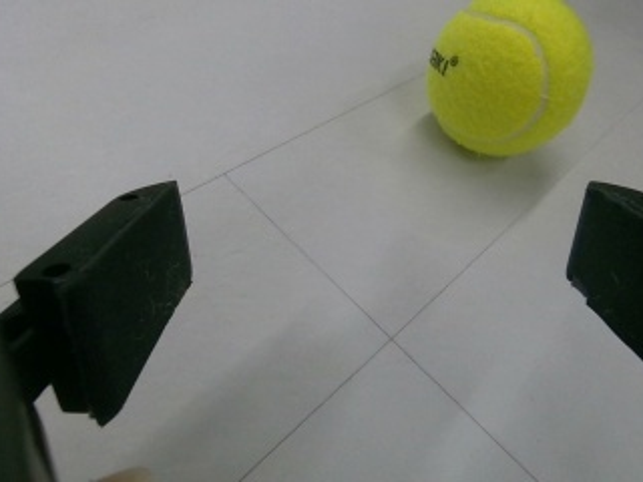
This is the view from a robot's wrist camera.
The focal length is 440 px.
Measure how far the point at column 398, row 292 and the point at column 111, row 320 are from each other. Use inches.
It comes to 3.9 inches.
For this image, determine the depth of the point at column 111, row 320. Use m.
It's about 0.071 meters away.
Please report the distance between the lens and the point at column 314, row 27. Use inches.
Close to 9.7 inches.
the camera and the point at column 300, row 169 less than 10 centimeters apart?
no
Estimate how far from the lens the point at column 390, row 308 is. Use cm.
Roughly 14.6 centimeters from the viewpoint.
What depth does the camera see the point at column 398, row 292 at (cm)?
That's 15.0 centimeters.
